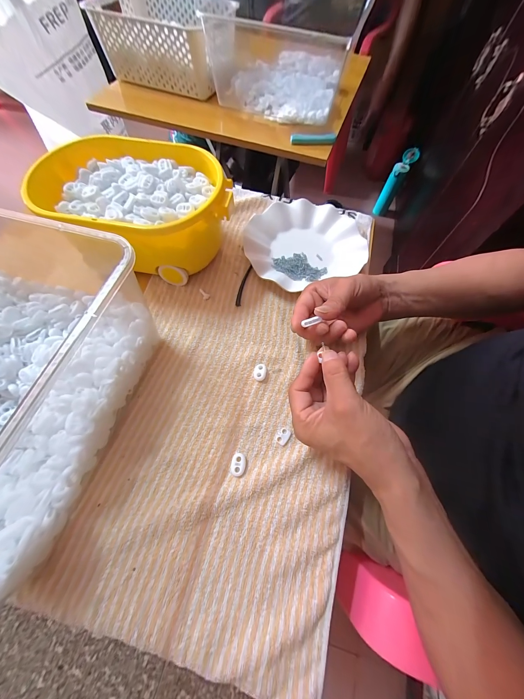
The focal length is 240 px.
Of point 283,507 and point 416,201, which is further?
point 416,201

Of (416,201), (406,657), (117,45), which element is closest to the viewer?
(406,657)

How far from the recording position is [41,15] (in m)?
0.698

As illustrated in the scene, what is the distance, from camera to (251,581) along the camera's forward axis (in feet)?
0.726

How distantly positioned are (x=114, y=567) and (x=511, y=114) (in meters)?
0.982

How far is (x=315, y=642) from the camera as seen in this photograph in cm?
20.4

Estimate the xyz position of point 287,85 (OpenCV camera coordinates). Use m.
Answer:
(0.067, -0.682, 0.613)

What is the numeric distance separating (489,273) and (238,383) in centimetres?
35.6

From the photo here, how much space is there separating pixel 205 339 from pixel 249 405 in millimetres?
107

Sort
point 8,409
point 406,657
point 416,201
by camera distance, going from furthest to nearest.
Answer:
point 416,201 > point 8,409 > point 406,657

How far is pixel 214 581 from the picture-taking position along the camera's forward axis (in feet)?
0.724

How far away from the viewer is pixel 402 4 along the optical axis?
2.780ft

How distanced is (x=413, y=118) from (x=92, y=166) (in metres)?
1.413

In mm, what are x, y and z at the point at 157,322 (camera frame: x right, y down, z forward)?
(-145, -38, 328)

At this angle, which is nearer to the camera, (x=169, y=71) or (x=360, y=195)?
(x=169, y=71)

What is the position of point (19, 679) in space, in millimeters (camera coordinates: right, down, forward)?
(-548, 745, 537)

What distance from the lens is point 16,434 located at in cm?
13.5

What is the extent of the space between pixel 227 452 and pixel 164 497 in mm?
75

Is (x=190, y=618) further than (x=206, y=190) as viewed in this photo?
No

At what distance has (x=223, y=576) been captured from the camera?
0.729ft

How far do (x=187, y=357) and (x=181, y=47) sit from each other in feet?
2.237

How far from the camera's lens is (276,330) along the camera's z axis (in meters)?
0.327

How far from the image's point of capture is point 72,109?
0.836 meters
